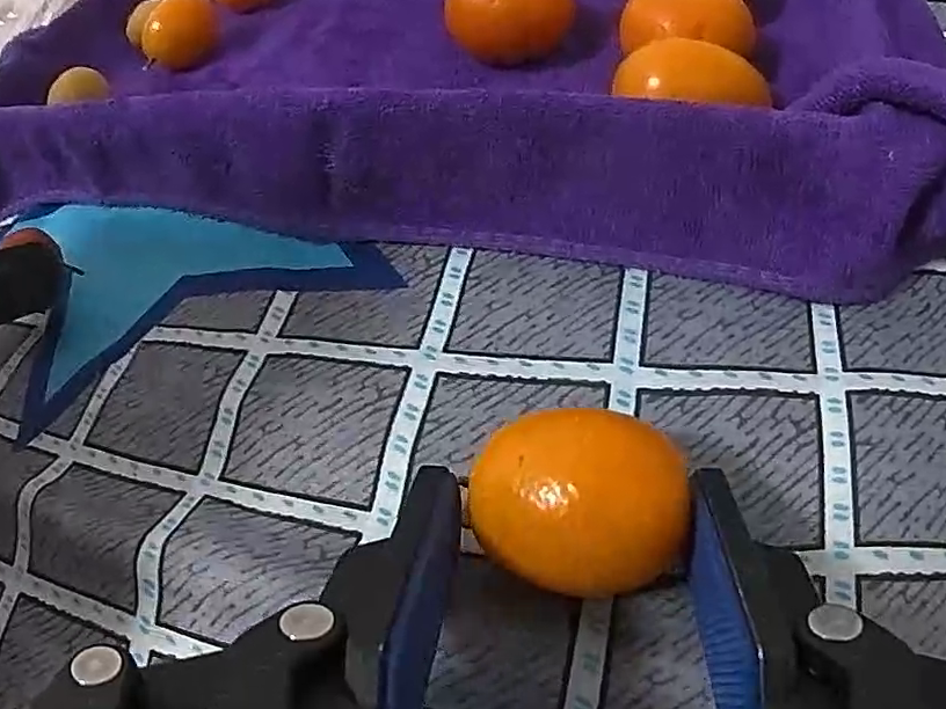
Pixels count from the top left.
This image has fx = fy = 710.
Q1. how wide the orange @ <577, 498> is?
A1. 3.5 centimetres

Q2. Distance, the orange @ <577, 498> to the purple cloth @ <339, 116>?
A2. 11.0 centimetres

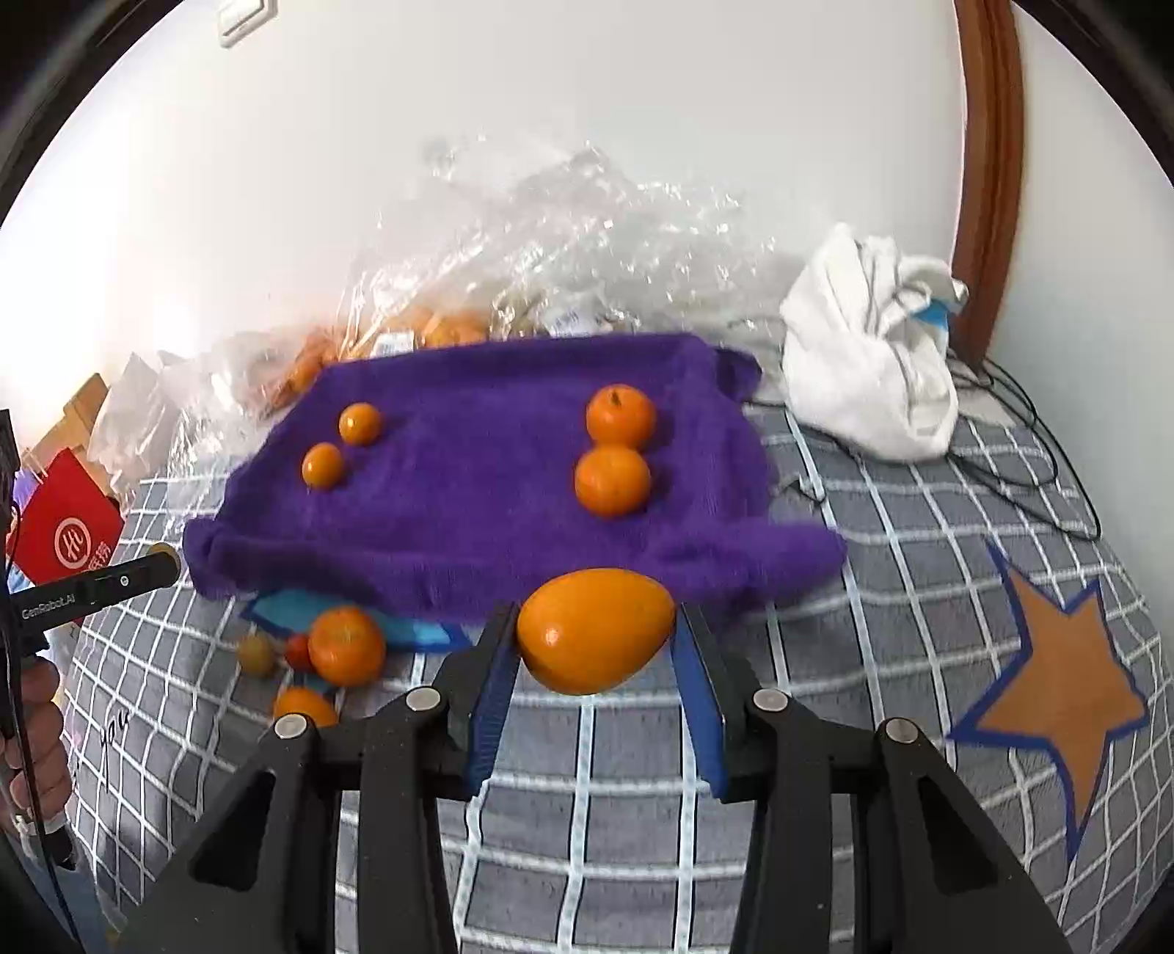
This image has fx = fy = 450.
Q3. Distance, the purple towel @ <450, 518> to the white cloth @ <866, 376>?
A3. 26.2 centimetres

